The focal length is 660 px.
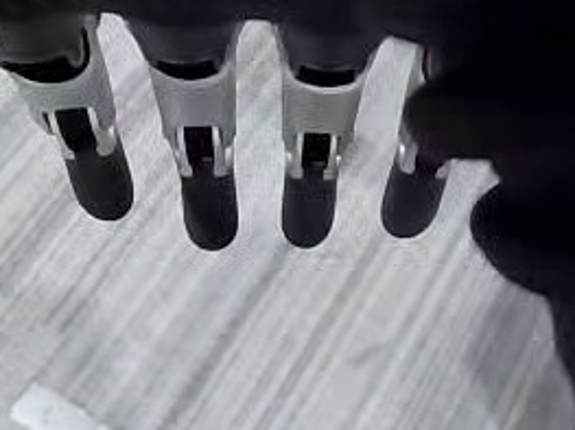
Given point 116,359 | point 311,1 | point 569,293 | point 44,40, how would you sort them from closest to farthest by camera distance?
point 569,293 < point 311,1 < point 44,40 < point 116,359

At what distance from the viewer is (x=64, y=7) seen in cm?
9.1

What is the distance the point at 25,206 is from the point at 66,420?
0.199 m

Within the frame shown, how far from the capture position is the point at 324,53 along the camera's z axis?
0.384 feet

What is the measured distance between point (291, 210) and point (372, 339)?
0.433 meters

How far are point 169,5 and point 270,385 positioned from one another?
20.28 inches

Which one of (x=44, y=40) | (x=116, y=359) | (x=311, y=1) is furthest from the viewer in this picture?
(x=116, y=359)

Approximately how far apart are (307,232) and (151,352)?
0.412 metres

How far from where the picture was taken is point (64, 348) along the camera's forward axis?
569 mm

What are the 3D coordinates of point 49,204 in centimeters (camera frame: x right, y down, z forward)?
(-21.3, -0.6, 62.6)

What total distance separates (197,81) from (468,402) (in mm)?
508

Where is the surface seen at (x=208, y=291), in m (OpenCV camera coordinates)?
(-0.071, 0.070, 0.600)

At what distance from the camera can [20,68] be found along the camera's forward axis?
0.136 m

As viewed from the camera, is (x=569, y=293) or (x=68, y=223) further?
(x=68, y=223)

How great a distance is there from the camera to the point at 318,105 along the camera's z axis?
0.144 metres

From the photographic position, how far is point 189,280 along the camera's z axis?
0.604 meters

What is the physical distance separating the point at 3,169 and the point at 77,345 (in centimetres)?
18.2

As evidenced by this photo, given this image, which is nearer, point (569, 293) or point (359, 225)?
point (569, 293)

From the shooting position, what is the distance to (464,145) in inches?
2.45

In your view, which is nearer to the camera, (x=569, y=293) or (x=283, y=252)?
(x=569, y=293)

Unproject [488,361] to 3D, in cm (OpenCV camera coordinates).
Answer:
(19.0, 13.7, 59.7)

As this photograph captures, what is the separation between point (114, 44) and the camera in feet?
2.304

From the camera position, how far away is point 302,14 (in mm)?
78
